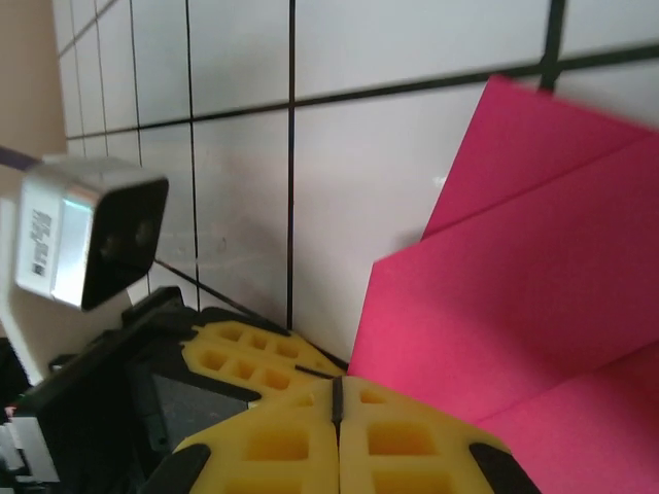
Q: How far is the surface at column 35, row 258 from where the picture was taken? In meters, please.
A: I'd say 0.126 metres.
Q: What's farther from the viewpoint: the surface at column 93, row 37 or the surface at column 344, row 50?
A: Farther: the surface at column 93, row 37
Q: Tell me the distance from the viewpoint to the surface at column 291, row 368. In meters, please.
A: The camera is 0.149 metres from the surface at column 291, row 368.
